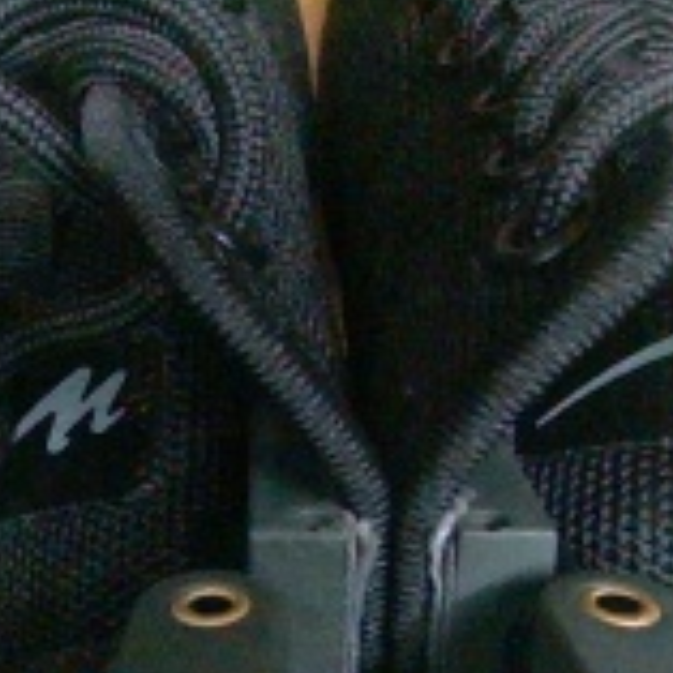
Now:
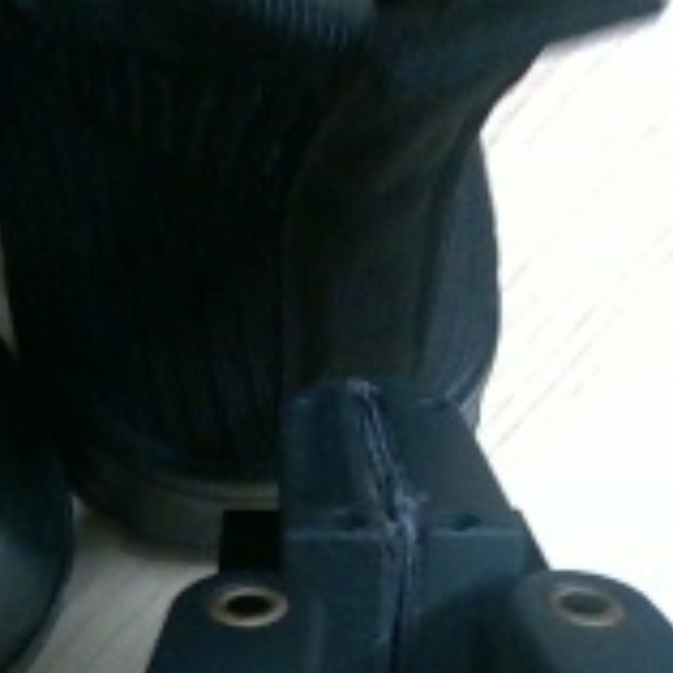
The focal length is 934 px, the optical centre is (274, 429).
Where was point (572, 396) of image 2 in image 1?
out of view
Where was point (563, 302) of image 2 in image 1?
out of view
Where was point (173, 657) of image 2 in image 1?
on the gripper
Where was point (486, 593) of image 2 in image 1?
on the gripper
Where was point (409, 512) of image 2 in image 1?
on the gripper
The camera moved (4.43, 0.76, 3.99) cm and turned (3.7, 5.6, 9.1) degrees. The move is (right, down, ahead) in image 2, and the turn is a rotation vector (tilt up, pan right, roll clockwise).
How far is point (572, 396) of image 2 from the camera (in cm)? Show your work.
In image 1: out of view, so can't triangulate
Depth ≈ 18.8 cm
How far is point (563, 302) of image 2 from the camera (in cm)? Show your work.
In image 1: out of view, so can't triangulate
Depth ≈ 19.6 cm
